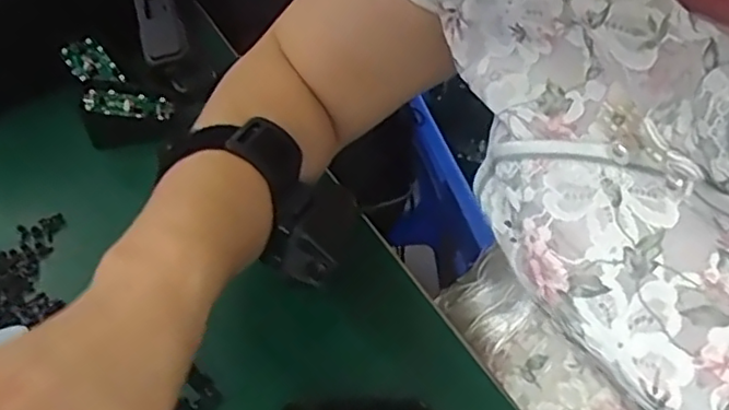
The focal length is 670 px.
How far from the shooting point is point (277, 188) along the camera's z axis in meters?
0.322

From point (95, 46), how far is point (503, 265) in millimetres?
382

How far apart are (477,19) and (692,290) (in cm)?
12.9

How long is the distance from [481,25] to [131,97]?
310 mm

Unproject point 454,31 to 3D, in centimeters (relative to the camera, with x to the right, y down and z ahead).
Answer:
(3.7, -7.2, 28.1)

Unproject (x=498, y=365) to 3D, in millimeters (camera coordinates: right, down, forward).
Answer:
(70, 84, 353)

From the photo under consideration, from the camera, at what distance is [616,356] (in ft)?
0.738

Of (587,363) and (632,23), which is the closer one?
(632,23)

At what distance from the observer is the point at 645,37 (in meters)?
0.202

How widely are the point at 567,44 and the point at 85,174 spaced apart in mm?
364

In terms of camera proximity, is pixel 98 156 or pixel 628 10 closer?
pixel 628 10

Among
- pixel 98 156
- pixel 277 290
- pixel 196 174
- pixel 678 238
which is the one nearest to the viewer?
pixel 678 238

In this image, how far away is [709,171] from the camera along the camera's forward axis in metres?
0.192

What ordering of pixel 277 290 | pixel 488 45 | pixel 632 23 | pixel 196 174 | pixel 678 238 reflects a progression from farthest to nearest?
pixel 277 290, pixel 196 174, pixel 488 45, pixel 678 238, pixel 632 23

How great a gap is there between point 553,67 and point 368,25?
121 millimetres

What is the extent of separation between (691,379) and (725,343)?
0.015m

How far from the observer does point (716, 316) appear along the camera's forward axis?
0.689 ft

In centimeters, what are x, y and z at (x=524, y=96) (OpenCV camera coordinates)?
(6.0, -4.1, 25.8)

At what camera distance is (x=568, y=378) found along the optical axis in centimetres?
32.3

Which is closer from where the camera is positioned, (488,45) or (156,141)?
(488,45)

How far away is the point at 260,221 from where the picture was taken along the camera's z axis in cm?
30.7

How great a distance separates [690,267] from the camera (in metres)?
0.222

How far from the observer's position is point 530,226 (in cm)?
24.8
